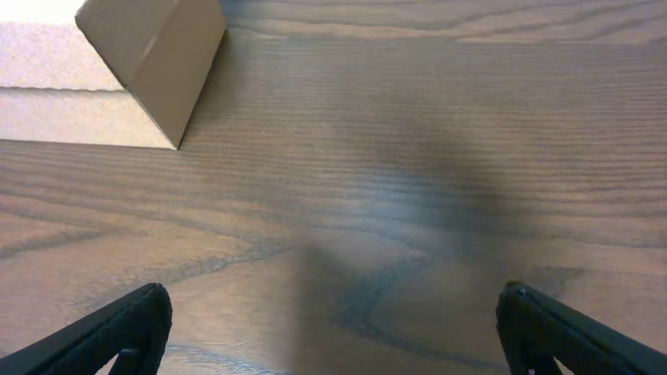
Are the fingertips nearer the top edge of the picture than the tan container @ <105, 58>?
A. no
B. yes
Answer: A.
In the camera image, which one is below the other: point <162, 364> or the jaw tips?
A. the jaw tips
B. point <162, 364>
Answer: B.
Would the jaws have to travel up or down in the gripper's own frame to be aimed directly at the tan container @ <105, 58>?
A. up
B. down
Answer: A.
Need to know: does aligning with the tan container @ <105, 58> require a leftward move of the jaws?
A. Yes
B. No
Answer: A.
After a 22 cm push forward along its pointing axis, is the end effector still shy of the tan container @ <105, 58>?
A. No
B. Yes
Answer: A.
